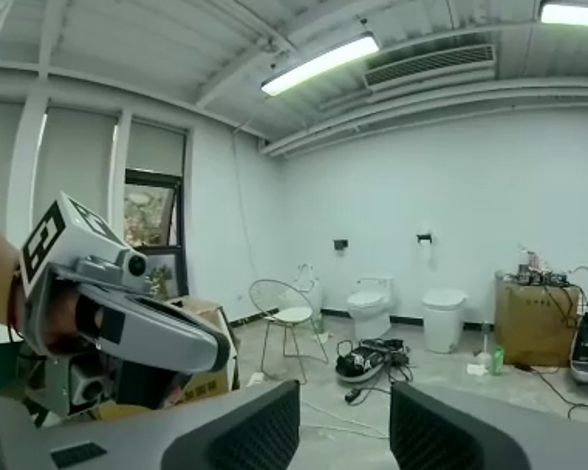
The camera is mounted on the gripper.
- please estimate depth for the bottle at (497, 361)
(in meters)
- About 1.09 m from the camera.
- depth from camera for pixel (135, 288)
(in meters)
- Close to 0.19 m.
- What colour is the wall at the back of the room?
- White
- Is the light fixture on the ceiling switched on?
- Yes, it is lit
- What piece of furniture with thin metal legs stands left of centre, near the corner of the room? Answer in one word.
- Chair
